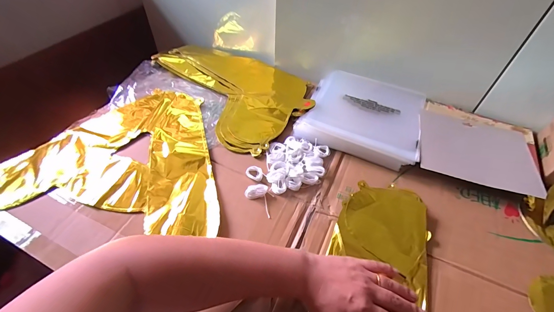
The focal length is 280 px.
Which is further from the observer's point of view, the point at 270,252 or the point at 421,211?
the point at 421,211

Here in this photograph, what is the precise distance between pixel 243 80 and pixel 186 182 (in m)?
0.340

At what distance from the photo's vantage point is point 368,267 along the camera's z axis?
36.3 centimetres

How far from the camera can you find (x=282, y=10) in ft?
2.046

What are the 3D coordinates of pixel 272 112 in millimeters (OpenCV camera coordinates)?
(-10, -91, 584)

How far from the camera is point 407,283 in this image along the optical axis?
1.227 ft

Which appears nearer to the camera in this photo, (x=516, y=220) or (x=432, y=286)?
(x=432, y=286)

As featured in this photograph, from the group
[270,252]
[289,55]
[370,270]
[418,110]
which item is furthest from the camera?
[289,55]

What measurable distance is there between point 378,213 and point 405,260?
0.246 ft

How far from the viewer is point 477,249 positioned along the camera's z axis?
1.362 ft

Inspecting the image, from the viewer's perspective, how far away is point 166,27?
98.9 cm

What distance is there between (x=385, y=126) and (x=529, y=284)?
0.317 metres

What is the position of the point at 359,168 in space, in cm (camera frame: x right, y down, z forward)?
(15.1, 2.2, 51.1)

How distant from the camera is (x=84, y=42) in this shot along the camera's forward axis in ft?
3.341

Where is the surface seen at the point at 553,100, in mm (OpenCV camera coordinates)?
(576, -115, 582)

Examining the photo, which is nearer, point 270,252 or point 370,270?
point 270,252

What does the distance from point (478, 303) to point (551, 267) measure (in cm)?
14.1

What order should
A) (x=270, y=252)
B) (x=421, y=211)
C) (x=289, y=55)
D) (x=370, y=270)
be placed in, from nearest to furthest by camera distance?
(x=270, y=252) < (x=370, y=270) < (x=421, y=211) < (x=289, y=55)

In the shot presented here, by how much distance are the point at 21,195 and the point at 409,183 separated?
2.228ft

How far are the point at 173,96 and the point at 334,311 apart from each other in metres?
0.534

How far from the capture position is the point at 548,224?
1.461ft

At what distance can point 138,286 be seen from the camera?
0.250 m

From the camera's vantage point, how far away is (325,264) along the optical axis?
1.126 ft
